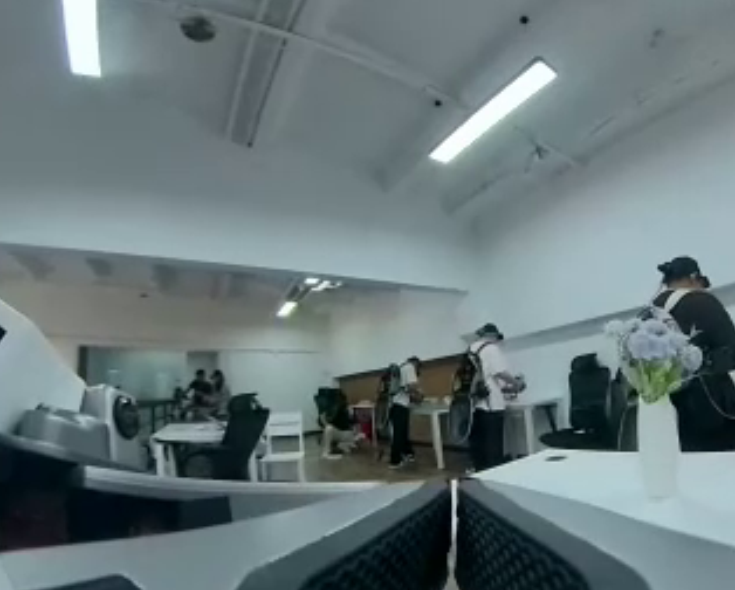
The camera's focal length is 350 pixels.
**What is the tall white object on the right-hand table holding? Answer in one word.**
Flowers

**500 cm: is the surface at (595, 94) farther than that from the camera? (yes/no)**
no

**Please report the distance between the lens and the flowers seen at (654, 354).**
about 44 cm

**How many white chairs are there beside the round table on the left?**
There is one white chair.

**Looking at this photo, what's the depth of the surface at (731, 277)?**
about 173 cm

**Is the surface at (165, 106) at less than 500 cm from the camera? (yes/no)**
yes

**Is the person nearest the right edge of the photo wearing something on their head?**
Yes, a dark hat.

